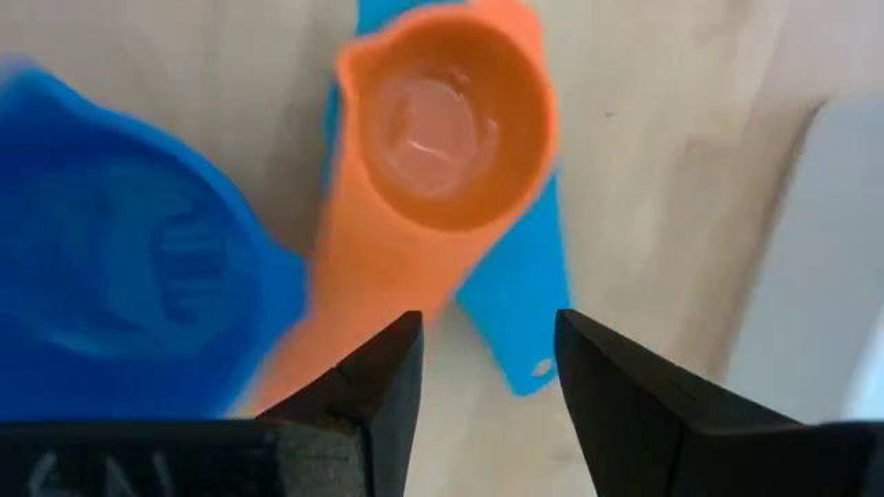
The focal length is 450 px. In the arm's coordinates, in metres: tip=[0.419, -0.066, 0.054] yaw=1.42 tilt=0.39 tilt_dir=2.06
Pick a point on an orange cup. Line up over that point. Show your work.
Orange cup: pixel (445, 131)
Going straight down, the gripper lands at: (456, 305)
Offset right in the image ≈ 0.000 m
Offset up in the image ≈ 0.052 m
Image right, in the arm's axes = (cos(yaw), sin(yaw)) = (cos(1.42), sin(1.42)) = (0.150, 0.989)
Image up, in the arm's axes = (-sin(yaw), cos(yaw)) = (-0.989, 0.150)
Move = offset right × image right + offset up × image up = 0.000 × (0.150, 0.989) + 0.052 × (-0.989, 0.150) = (-0.051, 0.008) m
New position = tip + move = (0.419, -0.066) + (-0.051, 0.008) = (0.368, -0.058) m
Distance to move = √((-0.051)² + 0.008²) = 0.052 m
Lined up to begin with (within 0.02 m)? 0.052 ≥ 0.02, so no
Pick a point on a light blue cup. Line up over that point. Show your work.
Light blue cup: pixel (518, 311)
Going straight down, the gripper lands at: (456, 305)
Offset right in the image ≈ 0.037 m
Offset up in the image ≈ -0.013 m
Image right, in the arm's axes = (cos(yaw), sin(yaw)) = (cos(1.42), sin(1.42)) = (0.150, 0.989)
Image up, in the arm's axes = (-sin(yaw), cos(yaw)) = (-0.989, 0.150)
Move = offset right × image right + offset up × image up = 0.037 × (0.150, 0.989) + (-0.013) × (-0.989, 0.150) = (0.018, 0.035) m
New position = tip + move = (0.419, -0.066) + (0.018, 0.035) = (0.437, -0.031) m
Distance to move = √(0.018² + 0.035²) = 0.039 m
Lined up to begin with (within 0.02 m)? 0.039 ≥ 0.02, so no
